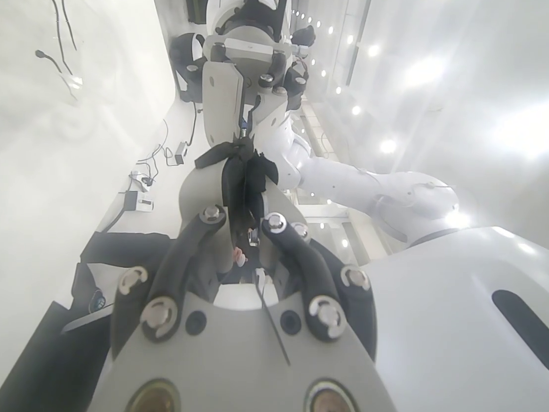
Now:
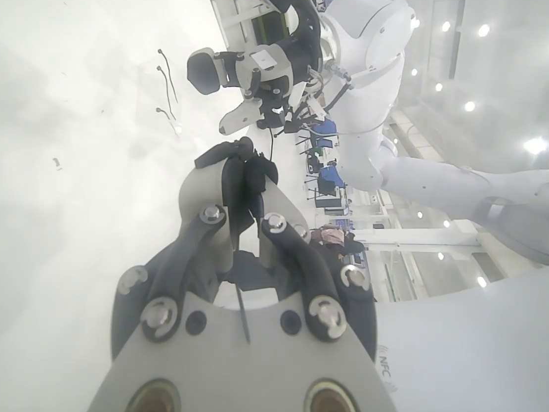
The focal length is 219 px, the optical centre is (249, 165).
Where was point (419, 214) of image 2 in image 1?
[312, 194]
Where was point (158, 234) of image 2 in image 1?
[37, 237]
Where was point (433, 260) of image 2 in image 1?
[316, 229]
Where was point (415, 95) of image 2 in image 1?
[322, 94]
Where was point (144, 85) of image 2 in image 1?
[13, 8]
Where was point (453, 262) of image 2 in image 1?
[329, 230]
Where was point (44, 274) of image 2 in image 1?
out of view
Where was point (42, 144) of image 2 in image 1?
out of view
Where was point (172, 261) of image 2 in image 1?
on the gripper
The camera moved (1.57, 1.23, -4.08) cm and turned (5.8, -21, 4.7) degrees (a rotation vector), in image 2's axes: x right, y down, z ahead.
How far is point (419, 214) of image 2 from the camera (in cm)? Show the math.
Same point in image 1: (312, 194)
Lens distortion: small
With the camera's turn undone = (312, 194) rotated by (-5.8, 21, -4.7) degrees = (421, 215)
Disparity in x = 421 − 419 = 2 px, too small to triangulate
Depth ≈ 449.4 cm
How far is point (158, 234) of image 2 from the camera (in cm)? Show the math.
Same point in image 1: (37, 237)
Lens distortion: small
With the camera's turn undone = (37, 237) rotated by (-5.8, 21, -4.7) degrees = (157, 255)
Disparity in y = 255 − 234 = 21 px
Pixels from centre = 255 − 165 = 90 px
Depth = (focal length × move down − pixels from centre × move ahead) / disparity = (219 × 1.23 − 90 × (-4.08)) / 21 = (269.37 − (-367.2)) / 21 = 636.57 / 21 = 30.3 cm
